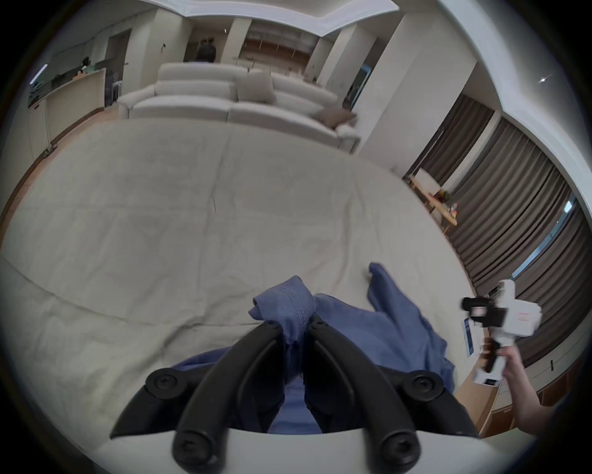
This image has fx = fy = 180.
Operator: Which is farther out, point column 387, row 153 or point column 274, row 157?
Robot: Point column 387, row 153 lies farther out.
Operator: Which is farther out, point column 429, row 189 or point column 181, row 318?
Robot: Point column 429, row 189 lies farther out.
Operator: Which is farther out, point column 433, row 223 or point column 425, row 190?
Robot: Point column 425, row 190 lies farther out.
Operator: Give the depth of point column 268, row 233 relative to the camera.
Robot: It's about 35.8 centimeters away.
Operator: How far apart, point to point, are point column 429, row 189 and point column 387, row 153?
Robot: It comes to 62.1 centimeters.
